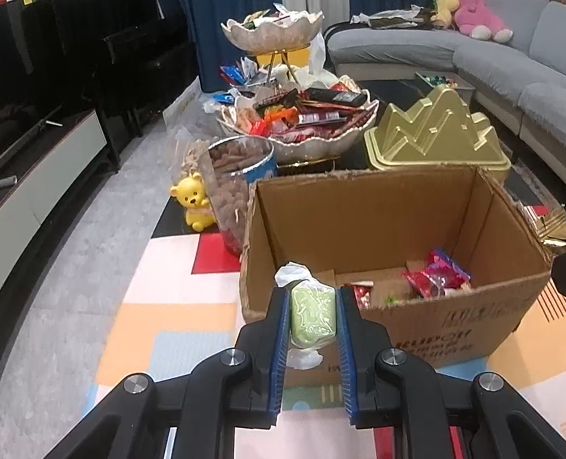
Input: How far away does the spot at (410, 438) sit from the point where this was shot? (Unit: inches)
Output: 2.0 inches.
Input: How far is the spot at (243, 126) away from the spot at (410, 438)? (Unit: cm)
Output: 53.9 centimeters.
